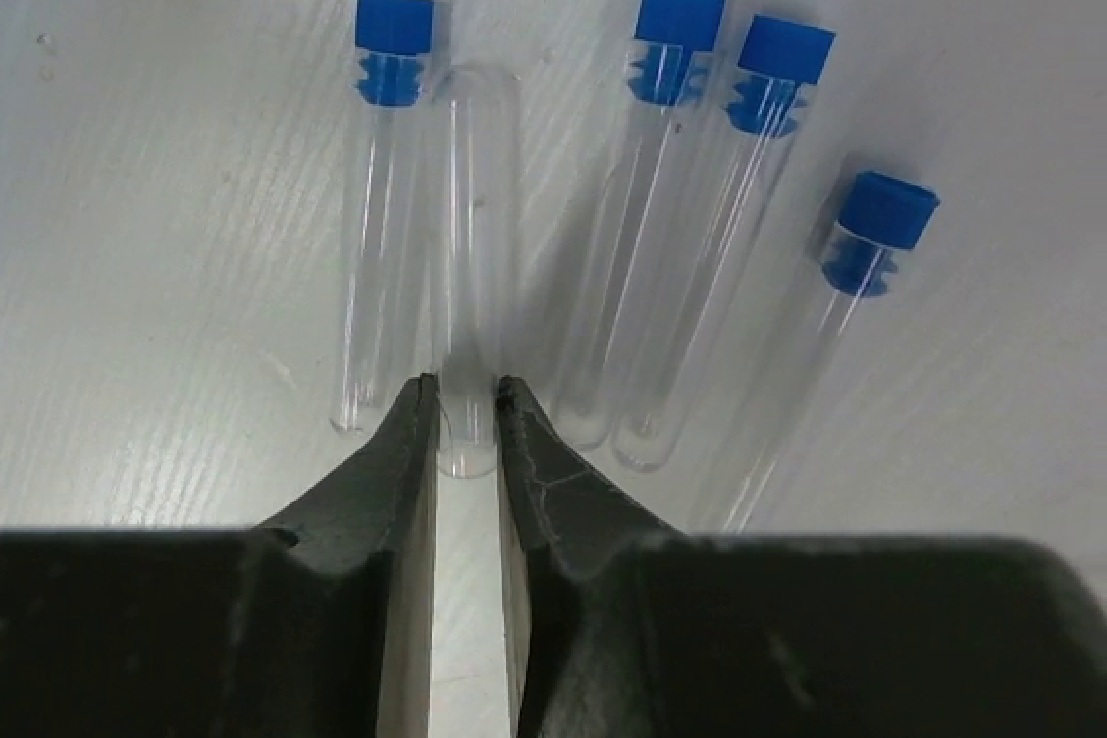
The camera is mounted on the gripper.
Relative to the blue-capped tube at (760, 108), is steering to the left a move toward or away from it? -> Away from.
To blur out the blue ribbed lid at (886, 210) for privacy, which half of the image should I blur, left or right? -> Right.
